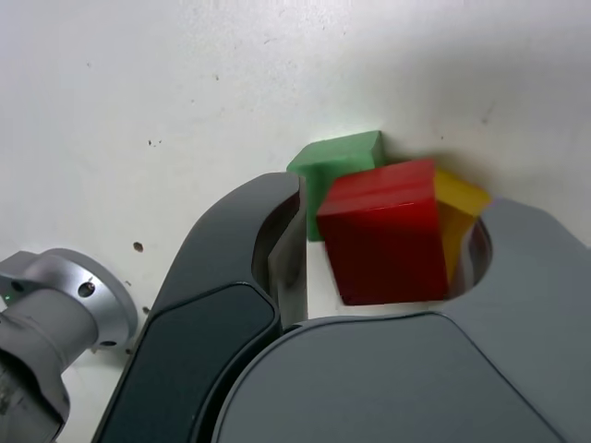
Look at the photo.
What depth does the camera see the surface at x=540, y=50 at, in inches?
Estimated at 5.8 in.
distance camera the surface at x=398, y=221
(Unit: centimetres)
Depth: 11.9 cm.
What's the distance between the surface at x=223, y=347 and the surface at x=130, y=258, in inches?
Roughly 9.9 in.
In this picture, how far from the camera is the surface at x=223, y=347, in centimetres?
I'd estimate 6.5 cm.
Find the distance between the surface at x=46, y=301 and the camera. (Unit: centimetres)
Roughly 27.7 cm.
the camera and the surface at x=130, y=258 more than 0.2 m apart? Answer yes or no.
Yes
